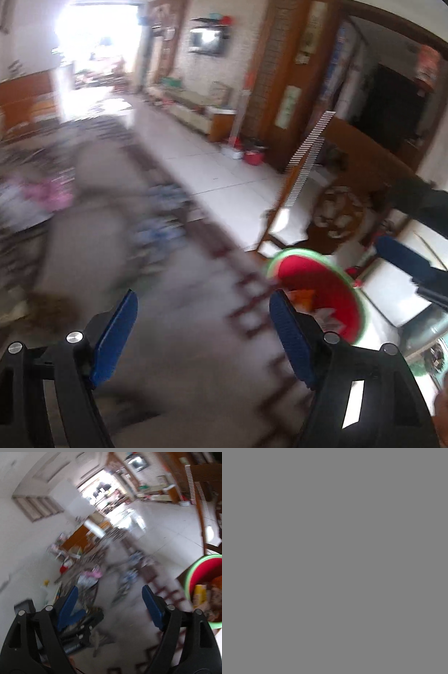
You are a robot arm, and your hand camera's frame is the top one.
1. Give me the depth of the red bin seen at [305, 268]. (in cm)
47.6 cm
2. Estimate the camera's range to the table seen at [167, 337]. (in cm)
19.2 cm
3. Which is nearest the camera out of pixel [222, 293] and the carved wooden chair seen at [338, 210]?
pixel [222, 293]
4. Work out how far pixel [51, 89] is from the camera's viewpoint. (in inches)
17.3 in
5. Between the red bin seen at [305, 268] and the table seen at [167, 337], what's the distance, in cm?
37.1 cm
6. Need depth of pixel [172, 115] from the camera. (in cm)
292.8 cm
